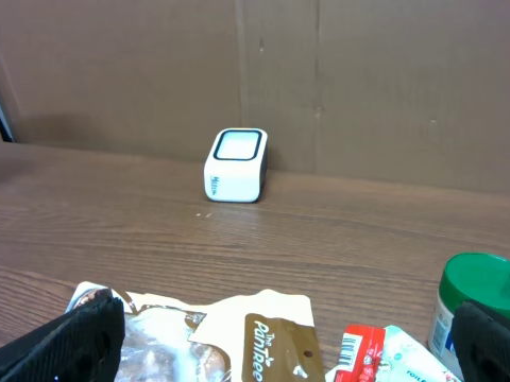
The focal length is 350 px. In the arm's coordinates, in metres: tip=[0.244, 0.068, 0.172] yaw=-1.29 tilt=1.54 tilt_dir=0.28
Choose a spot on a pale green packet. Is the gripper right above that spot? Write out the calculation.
Pale green packet: pixel (409, 364)
Going straight down, the gripper lands: below the picture
Offset right in the picture ≈ 0.086 m
Offset up in the picture ≈ 0.099 m
Picture right, in the arm's axes = (cos(yaw), sin(yaw)) = (cos(-1.29), sin(-1.29)) = (0.277, -0.961)
Picture up, in the arm's axes = (-sin(yaw), cos(yaw)) = (0.961, 0.277)
Move = offset right * picture right + offset up * picture up = 0.086 * (0.277, -0.961) + 0.099 * (0.961, 0.277) = (0.119, -0.055) m
Goal = tip + move = (0.244, 0.068) + (0.119, -0.055) = (0.363, 0.013) m
Length of the move = sqrt(0.119^2 + (-0.055)^2) = 0.131 m
Lined up (within 0.02 m)? 0.131 >= 0.02, so no
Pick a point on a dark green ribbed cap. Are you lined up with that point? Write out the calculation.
Dark green ribbed cap: pixel (487, 279)
Going straight down, the gripper lands: below the picture
Offset right in the picture ≈ 0.146 m
Offset up in the picture ≈ 0.131 m
Picture right, in the arm's axes = (cos(yaw), sin(yaw)) = (cos(-1.29), sin(-1.29)) = (0.277, -0.961)
Picture up, in the arm's axes = (-sin(yaw), cos(yaw)) = (0.961, 0.277)
Move = offset right * picture right + offset up * picture up = 0.146 * (0.277, -0.961) + 0.131 * (0.961, 0.277) = (0.166, -0.104) m
Goal = tip + move = (0.244, 0.068) + (0.166, -0.104) = (0.410, -0.036) m
Length of the move = sqrt(0.166^2 + (-0.104)^2) = 0.196 m
Lined up (within 0.02 m)? 0.196 >= 0.02, so no
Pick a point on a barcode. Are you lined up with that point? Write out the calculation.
Barcode: pixel (352, 340)
Going straight down, the gripper lands: below the picture
Offset right in the picture ≈ 0.048 m
Offset up in the picture ≈ 0.122 m
Picture right, in the arm's axes = (cos(yaw), sin(yaw)) = (cos(-1.29), sin(-1.29)) = (0.277, -0.961)
Picture up, in the arm's axes = (-sin(yaw), cos(yaw)) = (0.961, 0.277)
Move = offset right * picture right + offset up * picture up = 0.048 * (0.277, -0.961) + 0.122 * (0.961, 0.277) = (0.131, -0.012) m
Goal = tip + move = (0.244, 0.068) + (0.131, -0.012) = (0.375, 0.056) m
Length of the move = sqrt(0.131^2 + (-0.012)^2) = 0.132 m
Lined up (within 0.02 m)? 0.132 >= 0.02, so no
